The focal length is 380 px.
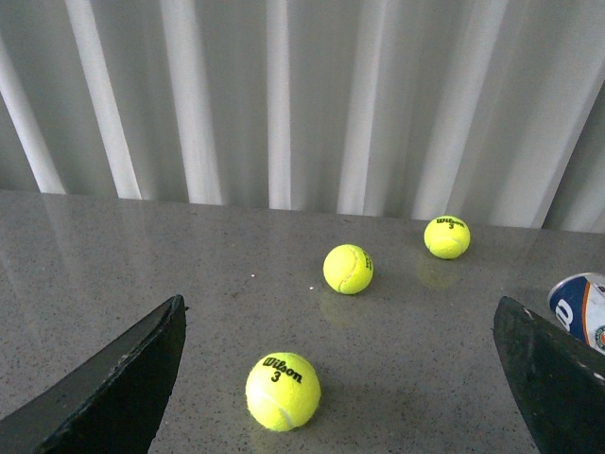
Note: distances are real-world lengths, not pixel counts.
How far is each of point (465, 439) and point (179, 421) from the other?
26.9 centimetres

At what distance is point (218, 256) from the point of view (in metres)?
0.581

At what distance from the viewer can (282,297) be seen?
50.8 cm

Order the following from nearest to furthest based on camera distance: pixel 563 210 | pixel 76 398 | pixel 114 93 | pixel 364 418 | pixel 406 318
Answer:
pixel 76 398, pixel 364 418, pixel 406 318, pixel 114 93, pixel 563 210

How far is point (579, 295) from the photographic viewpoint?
425mm

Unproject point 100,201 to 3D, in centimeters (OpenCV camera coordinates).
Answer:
(-38.5, -5.9, 71.8)

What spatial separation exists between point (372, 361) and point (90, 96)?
0.619 meters

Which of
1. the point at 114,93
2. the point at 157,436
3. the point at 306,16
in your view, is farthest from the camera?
the point at 114,93

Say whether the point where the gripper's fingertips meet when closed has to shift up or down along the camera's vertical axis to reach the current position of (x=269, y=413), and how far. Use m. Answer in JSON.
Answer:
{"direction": "down", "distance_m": 0.134}

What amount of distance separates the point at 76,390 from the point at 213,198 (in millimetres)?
677

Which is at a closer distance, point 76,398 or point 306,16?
point 76,398

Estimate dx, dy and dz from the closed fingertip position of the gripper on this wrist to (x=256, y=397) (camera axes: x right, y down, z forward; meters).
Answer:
(-0.048, 0.121, 0.224)

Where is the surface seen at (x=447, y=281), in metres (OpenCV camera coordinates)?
(0.217, 0.073, 0.561)

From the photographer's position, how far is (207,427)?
1.141 feet

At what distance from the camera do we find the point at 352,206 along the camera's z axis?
0.718 m

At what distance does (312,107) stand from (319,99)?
0.016 m

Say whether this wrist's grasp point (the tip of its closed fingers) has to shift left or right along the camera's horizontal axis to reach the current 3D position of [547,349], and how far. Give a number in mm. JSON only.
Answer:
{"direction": "right", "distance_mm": 44}

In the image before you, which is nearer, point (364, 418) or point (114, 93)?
point (364, 418)

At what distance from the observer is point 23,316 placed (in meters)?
0.455

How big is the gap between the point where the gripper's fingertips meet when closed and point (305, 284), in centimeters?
43.6

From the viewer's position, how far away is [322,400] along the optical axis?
1.239ft

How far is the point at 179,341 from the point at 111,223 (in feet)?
2.075

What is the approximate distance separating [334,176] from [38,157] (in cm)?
55.4

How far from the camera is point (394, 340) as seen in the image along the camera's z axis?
45.2 centimetres

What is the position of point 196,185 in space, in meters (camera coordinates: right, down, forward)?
(-0.201, -0.088, 0.715)

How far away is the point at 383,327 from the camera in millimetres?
470
